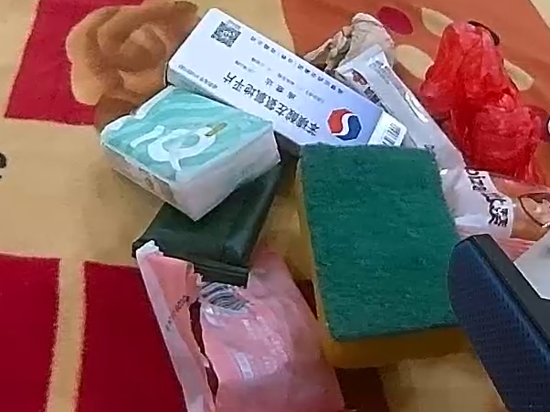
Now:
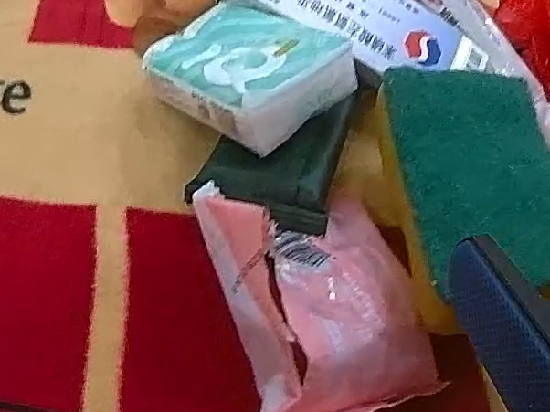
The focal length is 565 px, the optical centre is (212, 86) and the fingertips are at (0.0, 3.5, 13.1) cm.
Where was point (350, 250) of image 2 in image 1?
[268, 298]
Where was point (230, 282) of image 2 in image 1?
[164, 322]
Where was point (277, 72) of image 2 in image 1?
[206, 151]
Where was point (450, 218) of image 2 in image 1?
[349, 273]
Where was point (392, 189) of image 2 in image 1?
[305, 248]
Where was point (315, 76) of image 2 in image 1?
[239, 154]
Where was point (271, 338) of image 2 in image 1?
[195, 366]
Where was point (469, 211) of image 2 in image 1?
[367, 267]
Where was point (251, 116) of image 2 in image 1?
[185, 188]
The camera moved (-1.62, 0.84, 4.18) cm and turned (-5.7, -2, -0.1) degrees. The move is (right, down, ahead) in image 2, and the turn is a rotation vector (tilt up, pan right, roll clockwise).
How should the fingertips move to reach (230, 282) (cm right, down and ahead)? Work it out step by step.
Same point in image 1: (164, 322)
Lens distortion: too large to triangulate
Estimated depth ≈ 16.4 cm
Right of the camera ≈ 0.6 cm
Down from the camera ≈ 5.9 cm
From the fingertips = (right, down, depth) - fingertips = (0.6, 5.9, 16.4) - (0.0, 3.5, 13.1) = (0.6, 2.4, 3.3) cm
Between the fingers? no
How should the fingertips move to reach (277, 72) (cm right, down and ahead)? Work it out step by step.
Same point in image 1: (206, 151)
Lens distortion: small
Corrected for the turn = (206, 151) rotated by (5.7, 2, 0.1) degrees = (226, 95)
Shift in x = 226 - 277 = -51 px
Pixels from centre = 226 - 212 = 14 px
Depth = (focal length · move right - pixels from centre · move ahead) / shift = (565 · (-1.62) - 14 · 4.18) / (-51) = (-915.3 - 58.52) / (-51) = -973.82 / (-51) = 19.1 cm
Right of the camera = (x - centre x) · depth / focal length = (277 - 212) · 19.1 / 565 = 2.2 cm
Down from the camera = (y - centre y) · depth / focal length = (72 - 86) · 19.1 / 565 = -0.5 cm
From the fingertips = (right, down, depth) - fingertips = (2.2, -0.5, 19.1) - (0.0, 3.5, 13.1) = (2.2, -4.0, 6.0) cm
Between the fingers? no
